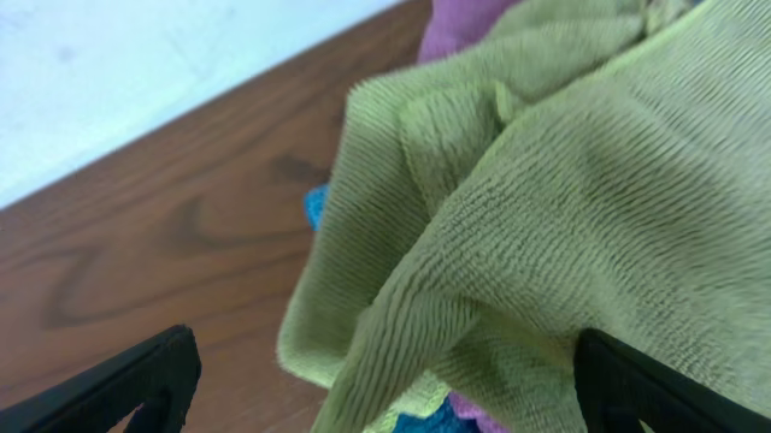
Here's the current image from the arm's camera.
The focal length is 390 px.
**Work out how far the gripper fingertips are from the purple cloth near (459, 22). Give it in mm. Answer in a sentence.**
Measured at the fingertips, my distance to the purple cloth near (459, 22) is 129mm.

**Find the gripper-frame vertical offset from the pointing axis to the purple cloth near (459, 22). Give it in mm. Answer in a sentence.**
For the arm to point straight at the purple cloth near (459, 22), its up/down shift in the tool frame is 77mm up.

